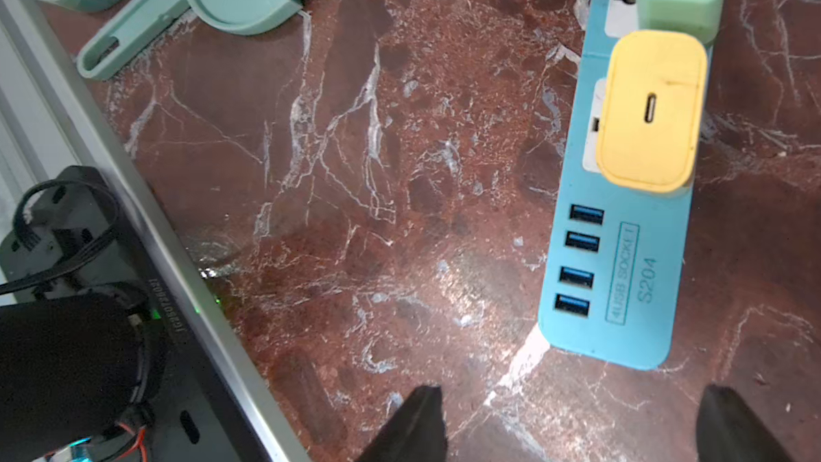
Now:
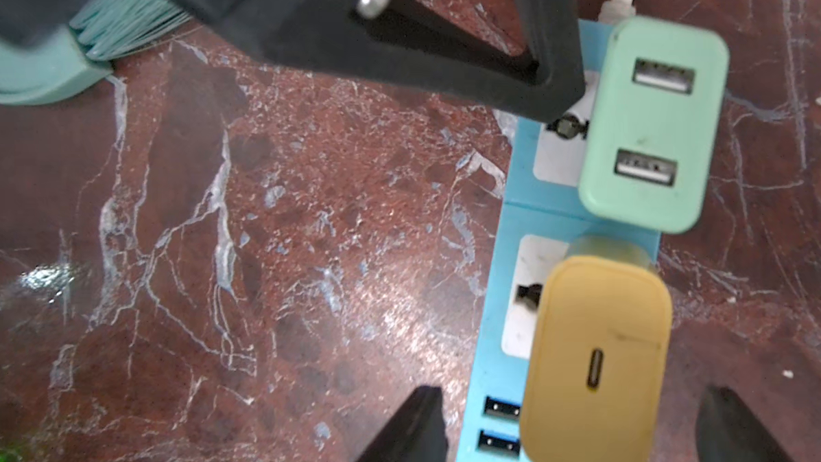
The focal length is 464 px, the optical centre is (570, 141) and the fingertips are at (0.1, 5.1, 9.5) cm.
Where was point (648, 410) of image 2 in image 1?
[691, 138]
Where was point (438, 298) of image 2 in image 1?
[532, 160]
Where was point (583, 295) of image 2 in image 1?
[639, 56]
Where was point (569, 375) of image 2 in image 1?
[631, 111]
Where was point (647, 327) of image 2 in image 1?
[689, 74]
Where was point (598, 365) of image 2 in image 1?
[652, 106]
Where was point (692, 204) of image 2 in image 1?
out of view
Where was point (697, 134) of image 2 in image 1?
out of view
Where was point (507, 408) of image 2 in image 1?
[588, 216]
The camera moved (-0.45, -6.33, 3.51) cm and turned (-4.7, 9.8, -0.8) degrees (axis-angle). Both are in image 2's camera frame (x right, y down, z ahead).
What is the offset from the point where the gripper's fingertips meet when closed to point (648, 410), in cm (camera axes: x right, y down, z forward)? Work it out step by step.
Match in image 1: (691, 138)
Lens distortion: small
Without the rotation = (691, 138) rotated by (4.7, -9.8, 0.8) degrees = (610, 101)
Parallax in y = 101 − 410 = -309 px
Pixels from centre = 101 − 141 = -40 px
Depth = (focal length × move down − pixels from centre × move ahead) / parallax = (464 × (-6.33) − (-40) × 3.51) / (-309) = (-2937.12 − (-140.4)) / (-309) = -2796.72 / (-309) = 9.1 cm
Right of the camera ≈ 1.5 cm
Down from the camera ≈ 4.9 cm
Offset = (right, down, depth) − fingertips = (1.5, 4.9, 9.1) − (0.1, 5.1, 9.5) = (1.4, -0.2, -0.4) cm
If I closed now, would that point be between the fingertips? yes
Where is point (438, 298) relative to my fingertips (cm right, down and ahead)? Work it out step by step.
Match in image 1: (532, 160)
Lens distortion: small
Without the rotation = (532, 160) rotated by (4.7, -9.8, 0.8) degrees = (450, 121)
Parallax in y = 121 − 298 = -177 px
Pixels from centre = 121 − 141 = -20 px
Depth = (focal length × move down − pixels from centre × move ahead) / parallax = (464 × (-6.33) − (-20) × 3.51) / (-177) = (-2937.12 − (-70.2)) / (-177) = -2866.92 / (-177) = 16.2 cm
Right of the camera ≈ -4.6 cm
Down from the camera ≈ 5.1 cm
Offset = (right, down, depth) − fingertips = (-4.6, 5.1, 16.2) − (0.1, 5.1, 9.5) = (-4.7, 0.0, 6.7) cm
If I closed now, would that point be between the fingertips? no
